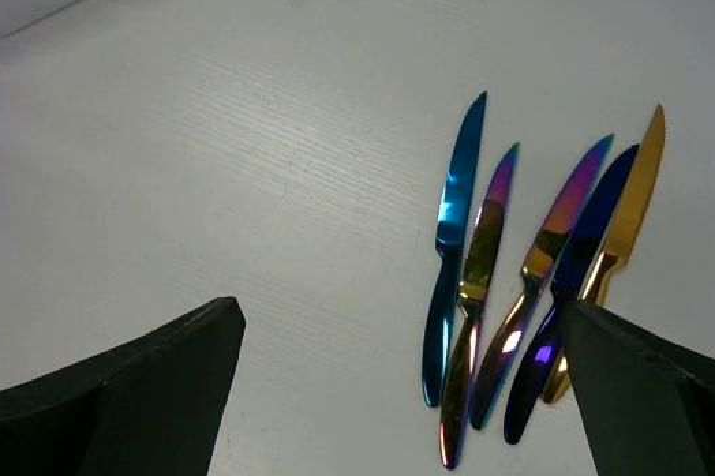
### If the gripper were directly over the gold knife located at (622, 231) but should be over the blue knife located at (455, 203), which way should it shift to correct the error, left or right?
Left.

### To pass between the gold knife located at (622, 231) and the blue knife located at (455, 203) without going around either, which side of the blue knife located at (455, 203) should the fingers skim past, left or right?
Right.

